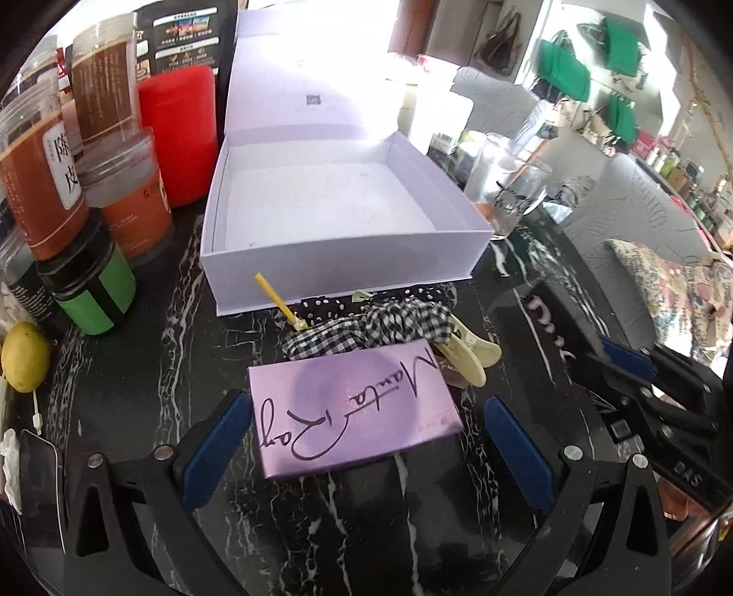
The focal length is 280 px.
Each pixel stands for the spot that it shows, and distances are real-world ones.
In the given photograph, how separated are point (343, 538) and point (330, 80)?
47.1 cm

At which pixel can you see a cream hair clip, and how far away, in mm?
(467, 358), 168 mm

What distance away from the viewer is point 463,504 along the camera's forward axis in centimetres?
13.8

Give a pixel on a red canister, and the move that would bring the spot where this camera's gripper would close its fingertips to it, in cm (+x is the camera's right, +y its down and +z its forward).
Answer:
[183,133], offset (-17.2, -20.3, 5.6)

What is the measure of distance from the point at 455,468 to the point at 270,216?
0.26 meters

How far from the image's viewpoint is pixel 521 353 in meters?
0.21

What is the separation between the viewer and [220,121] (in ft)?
0.87

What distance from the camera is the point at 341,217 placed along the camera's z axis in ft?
0.88

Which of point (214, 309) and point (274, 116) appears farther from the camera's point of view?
point (274, 116)

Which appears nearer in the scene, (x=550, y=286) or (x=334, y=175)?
(x=550, y=286)

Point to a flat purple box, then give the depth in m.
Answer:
(353, 413), 0.111 m

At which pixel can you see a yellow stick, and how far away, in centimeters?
[273,295], 14.6 centimeters

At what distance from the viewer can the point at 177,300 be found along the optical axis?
7.31 inches

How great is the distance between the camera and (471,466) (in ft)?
0.50

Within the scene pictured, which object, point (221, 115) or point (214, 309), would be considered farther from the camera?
point (221, 115)

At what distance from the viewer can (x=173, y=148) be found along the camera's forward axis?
188 mm

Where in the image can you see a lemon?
(23, 358)

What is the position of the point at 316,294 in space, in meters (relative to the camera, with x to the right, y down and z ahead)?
(-0.035, -0.012, 0.204)

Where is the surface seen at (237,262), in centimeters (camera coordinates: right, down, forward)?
(-7.6, -2.9, 15.5)

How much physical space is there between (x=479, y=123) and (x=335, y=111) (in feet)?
1.86

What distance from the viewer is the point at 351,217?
271mm

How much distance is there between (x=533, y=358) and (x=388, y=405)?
0.17m

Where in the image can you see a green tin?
[96, 294]
